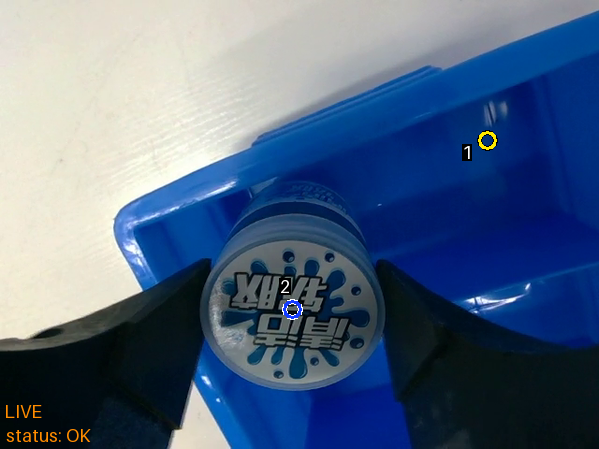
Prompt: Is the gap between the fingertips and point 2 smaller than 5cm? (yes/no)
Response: Yes

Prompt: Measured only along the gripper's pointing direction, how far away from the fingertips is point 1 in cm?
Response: 7.6cm forward.

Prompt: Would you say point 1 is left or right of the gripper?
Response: right

